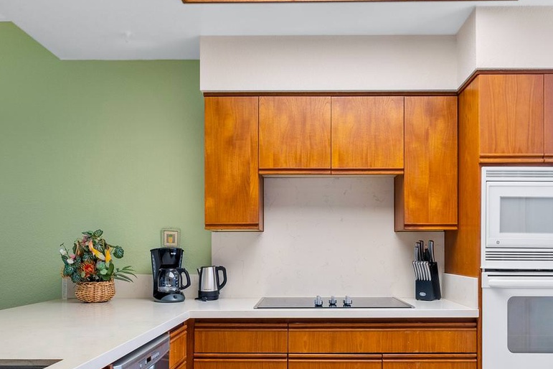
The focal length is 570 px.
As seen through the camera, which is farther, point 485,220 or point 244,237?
point 244,237

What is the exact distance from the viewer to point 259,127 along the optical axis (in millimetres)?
3174

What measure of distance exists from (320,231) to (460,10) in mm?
1393

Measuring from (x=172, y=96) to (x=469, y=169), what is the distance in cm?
178

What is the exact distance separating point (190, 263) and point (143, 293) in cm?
34

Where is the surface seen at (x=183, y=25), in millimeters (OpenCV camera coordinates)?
(-483, -809, 3045)

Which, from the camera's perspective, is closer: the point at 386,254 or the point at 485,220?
the point at 485,220

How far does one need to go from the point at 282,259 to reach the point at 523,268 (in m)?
1.33

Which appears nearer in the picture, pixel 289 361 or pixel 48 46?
pixel 289 361

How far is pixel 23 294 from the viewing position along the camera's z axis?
3432 mm

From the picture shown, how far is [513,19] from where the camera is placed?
2.92 meters

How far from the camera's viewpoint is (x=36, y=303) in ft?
10.9

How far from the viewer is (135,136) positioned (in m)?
3.54

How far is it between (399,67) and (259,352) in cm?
169

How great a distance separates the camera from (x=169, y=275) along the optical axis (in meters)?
3.13

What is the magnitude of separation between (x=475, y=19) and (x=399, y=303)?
4.82 ft

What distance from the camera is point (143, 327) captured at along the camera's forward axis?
2120mm

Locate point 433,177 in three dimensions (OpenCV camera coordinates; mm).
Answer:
(845, -25, 3149)

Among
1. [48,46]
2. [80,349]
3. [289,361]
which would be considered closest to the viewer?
[80,349]

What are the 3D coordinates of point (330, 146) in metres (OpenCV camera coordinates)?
(0.29, -0.20, 3.17)

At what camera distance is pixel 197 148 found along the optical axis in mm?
3526

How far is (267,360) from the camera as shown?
2.78 meters

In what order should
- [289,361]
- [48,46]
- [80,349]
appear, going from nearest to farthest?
1. [80,349]
2. [289,361]
3. [48,46]
